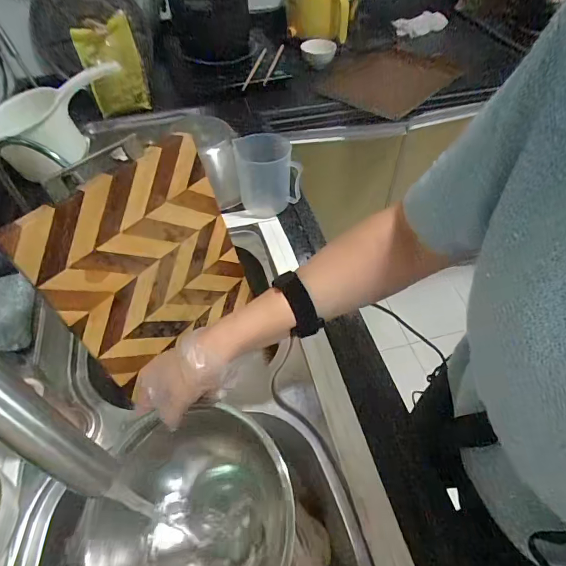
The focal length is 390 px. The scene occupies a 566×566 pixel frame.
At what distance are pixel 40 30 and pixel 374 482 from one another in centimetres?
103.8

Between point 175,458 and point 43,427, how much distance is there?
27.4 cm

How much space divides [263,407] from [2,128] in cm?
61.5

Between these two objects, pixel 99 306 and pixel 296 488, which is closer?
pixel 99 306

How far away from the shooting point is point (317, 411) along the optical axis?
0.48 m

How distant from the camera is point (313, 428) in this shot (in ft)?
1.56

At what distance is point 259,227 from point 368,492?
44.1cm

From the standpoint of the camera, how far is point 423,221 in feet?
1.12

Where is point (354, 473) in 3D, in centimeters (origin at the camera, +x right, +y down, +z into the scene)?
(7.8, 20.6, 42.1)

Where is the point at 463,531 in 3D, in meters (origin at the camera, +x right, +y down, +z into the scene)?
(0.218, 0.300, 0.469)

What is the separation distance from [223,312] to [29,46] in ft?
2.40

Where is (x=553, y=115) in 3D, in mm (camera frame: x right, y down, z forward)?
(143, -89, 206)

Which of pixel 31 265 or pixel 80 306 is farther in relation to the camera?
pixel 80 306

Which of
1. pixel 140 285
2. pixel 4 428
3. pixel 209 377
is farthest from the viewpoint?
pixel 140 285

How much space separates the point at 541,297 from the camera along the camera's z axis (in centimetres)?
21.5

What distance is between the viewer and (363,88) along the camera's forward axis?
3.430ft

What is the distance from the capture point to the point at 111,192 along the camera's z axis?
0.47 metres

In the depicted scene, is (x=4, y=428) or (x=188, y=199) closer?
(x=4, y=428)

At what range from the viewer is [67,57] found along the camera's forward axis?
87.5 cm

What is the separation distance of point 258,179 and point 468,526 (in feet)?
1.99

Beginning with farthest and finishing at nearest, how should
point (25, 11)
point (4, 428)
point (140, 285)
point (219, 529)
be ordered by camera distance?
point (25, 11) > point (140, 285) > point (219, 529) > point (4, 428)

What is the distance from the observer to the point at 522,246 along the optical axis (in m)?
0.23

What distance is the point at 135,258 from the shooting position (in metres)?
0.50
